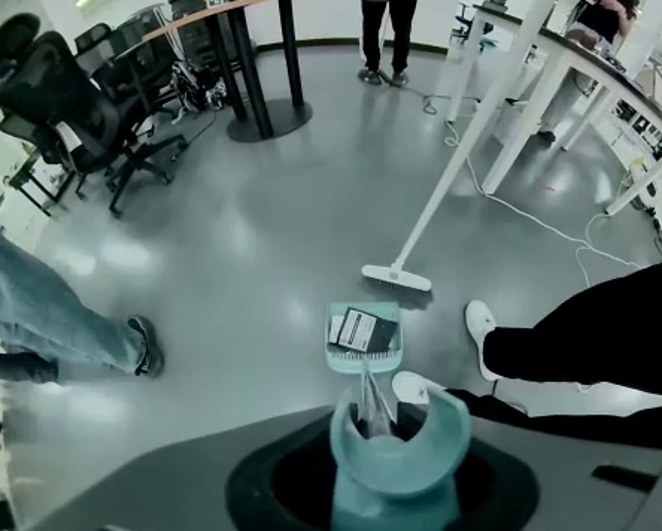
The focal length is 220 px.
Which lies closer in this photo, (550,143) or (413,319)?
(413,319)

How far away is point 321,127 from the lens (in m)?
1.323

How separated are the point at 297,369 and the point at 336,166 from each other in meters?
0.957

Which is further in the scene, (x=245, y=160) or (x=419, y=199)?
(x=245, y=160)

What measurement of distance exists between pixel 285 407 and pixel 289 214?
0.768 m

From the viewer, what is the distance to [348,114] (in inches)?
54.49

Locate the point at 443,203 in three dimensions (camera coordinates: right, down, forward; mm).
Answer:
(514, -305, 960)

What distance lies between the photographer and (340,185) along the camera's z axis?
1061 millimetres

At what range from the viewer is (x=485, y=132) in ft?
4.109

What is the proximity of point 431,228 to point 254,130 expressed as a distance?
1.258m

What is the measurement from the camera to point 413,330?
0.714 meters

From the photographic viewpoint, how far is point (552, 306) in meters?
0.664

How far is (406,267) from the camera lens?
82.8 centimetres

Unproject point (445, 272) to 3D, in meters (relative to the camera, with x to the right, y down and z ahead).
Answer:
(0.440, 0.019, 0.800)

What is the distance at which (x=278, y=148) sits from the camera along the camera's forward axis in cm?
125.7

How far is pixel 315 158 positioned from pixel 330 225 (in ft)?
1.527

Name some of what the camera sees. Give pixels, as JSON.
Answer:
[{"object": "dustpan handle", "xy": [398, 461]}]

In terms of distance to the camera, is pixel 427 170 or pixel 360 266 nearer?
pixel 360 266
